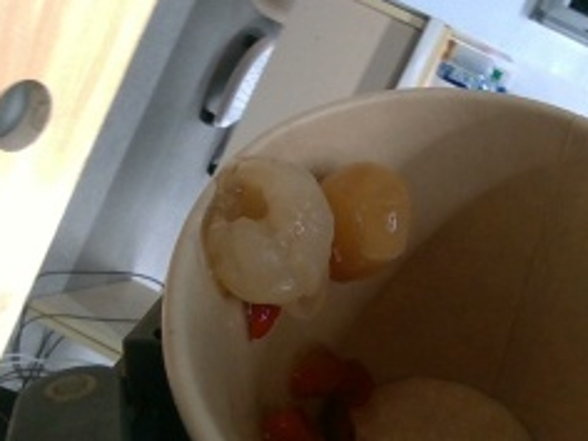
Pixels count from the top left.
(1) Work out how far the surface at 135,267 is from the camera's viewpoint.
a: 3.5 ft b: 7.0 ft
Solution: b
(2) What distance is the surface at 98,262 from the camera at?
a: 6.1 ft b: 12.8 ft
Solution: a
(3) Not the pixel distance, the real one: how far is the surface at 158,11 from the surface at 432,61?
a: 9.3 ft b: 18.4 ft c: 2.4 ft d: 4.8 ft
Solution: c
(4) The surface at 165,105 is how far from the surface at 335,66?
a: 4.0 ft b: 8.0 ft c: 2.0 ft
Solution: c
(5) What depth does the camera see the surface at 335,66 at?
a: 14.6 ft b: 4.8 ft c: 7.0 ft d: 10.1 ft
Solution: b
